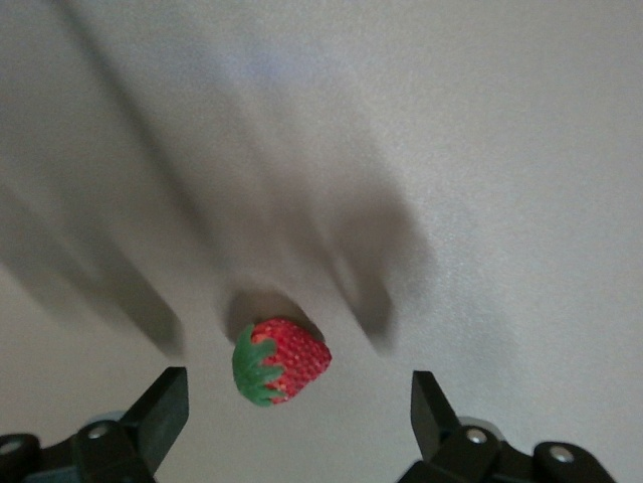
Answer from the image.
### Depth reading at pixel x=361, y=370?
Roughly 168 mm

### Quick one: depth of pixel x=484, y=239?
Roughly 147 mm

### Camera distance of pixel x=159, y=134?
Roughly 128 mm

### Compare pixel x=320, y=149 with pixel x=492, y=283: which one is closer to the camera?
Pixel x=320, y=149

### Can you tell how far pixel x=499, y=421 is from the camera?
Roughly 183 mm

